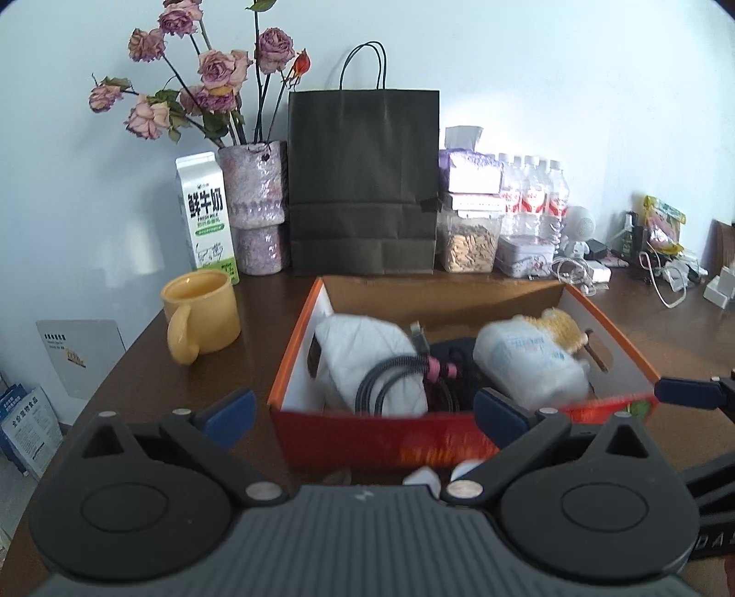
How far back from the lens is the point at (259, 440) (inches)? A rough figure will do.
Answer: 11
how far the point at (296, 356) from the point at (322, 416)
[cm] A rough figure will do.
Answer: 8
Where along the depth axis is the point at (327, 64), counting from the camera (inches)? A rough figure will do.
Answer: 21
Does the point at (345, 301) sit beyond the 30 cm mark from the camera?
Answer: Yep.
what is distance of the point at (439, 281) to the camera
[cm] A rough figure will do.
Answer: 41
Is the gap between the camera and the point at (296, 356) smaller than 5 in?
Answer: Nope.
